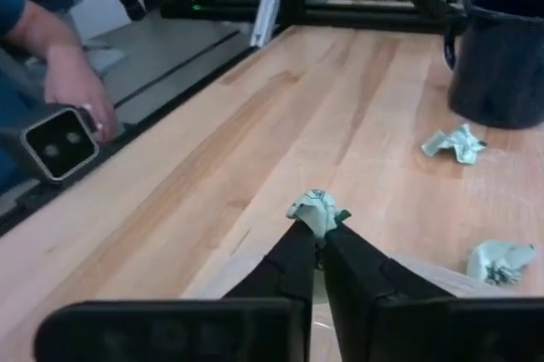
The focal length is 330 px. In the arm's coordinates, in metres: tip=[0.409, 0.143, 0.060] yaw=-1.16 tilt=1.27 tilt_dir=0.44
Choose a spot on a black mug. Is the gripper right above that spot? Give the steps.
Black mug: pixel (527, 39)
Where the gripper would land: (325, 235)
Gap right in the image ≈ 0.156 m
Gap up in the image ≈ 0.171 m
Image right, in the arm's axes = (cos(yaw), sin(yaw)) = (cos(-1.16), sin(-1.16)) = (0.399, -0.917)
Image up, in the arm's axes = (-sin(yaw), cos(yaw)) = (0.917, 0.399)
Move = gap right × image right + gap up × image up = 0.156 × (0.399, -0.917) + 0.171 × (0.917, 0.399) = (0.219, -0.075) m
New position = tip + move = (0.409, 0.143) + (0.219, -0.075) = (0.628, 0.068) m
Length of the move = √(0.219² + (-0.075)²) = 0.231 m
Lined up (within 0.02 m)? 0.231 ≥ 0.02, so no
